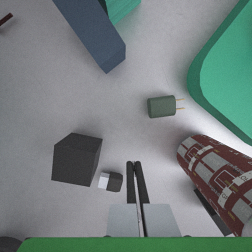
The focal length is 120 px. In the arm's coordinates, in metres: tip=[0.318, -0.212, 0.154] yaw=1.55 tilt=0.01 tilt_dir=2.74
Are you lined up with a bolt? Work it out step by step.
Bolt: at (6, 18)
Going straight down, the gripper lands at: (130, 142)
Error right in the image: about -0.152 m
Error up in the image: about 0.161 m
Image right, in the arm's axes = (cos(yaw), sin(yaw)) = (cos(1.55), sin(1.55)) = (0.021, 1.000)
Image up, in the arm's axes = (-sin(yaw), cos(yaw)) = (-1.000, 0.021)
Move = error right * image right + error up * image up = -0.152 * (0.021, 1.000) + 0.161 * (-1.000, 0.021) = (-0.164, -0.149) m
Target = tip + move = (0.318, -0.212) + (-0.164, -0.149) = (0.154, -0.361) m
Length of the move = sqrt((-0.164)^2 + (-0.149)^2) = 0.222 m
Lined up (within 0.02 m)? 0.222 >= 0.02, so no
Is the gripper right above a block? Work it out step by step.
Block: at (76, 159)
Going straight down, the gripper lands at: (130, 142)
Error right in the image: about -0.068 m
Error up in the image: about -0.002 m
Image right, in the arm's axes = (cos(yaw), sin(yaw)) = (cos(1.55), sin(1.55)) = (0.021, 1.000)
Image up, in the arm's axes = (-sin(yaw), cos(yaw)) = (-1.000, 0.021)
Move = error right * image right + error up * image up = -0.068 * (0.021, 1.000) + (-0.002) * (-1.000, 0.021) = (0.001, -0.068) m
Target = tip + move = (0.318, -0.212) + (0.001, -0.068) = (0.319, -0.280) m
Length of the move = sqrt(0.001^2 + (-0.068)^2) = 0.068 m
Lined up (within 0.02 m)? 0.068 >= 0.02, so no
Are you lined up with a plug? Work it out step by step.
Plug: at (111, 181)
Going straight down, the gripper lands at: (130, 142)
Error right in the image: about -0.031 m
Error up in the image: about -0.059 m
Image right, in the arm's axes = (cos(yaw), sin(yaw)) = (cos(1.55), sin(1.55)) = (0.021, 1.000)
Image up, in the arm's axes = (-sin(yaw), cos(yaw)) = (-1.000, 0.021)
Move = error right * image right + error up * image up = -0.031 * (0.021, 1.000) + (-0.059) * (-1.000, 0.021) = (0.058, -0.032) m
Target = tip + move = (0.318, -0.212) + (0.058, -0.032) = (0.376, -0.244) m
Length of the move = sqrt(0.058^2 + (-0.032)^2) = 0.066 m
Lined up (within 0.02 m)? 0.066 >= 0.02, so no
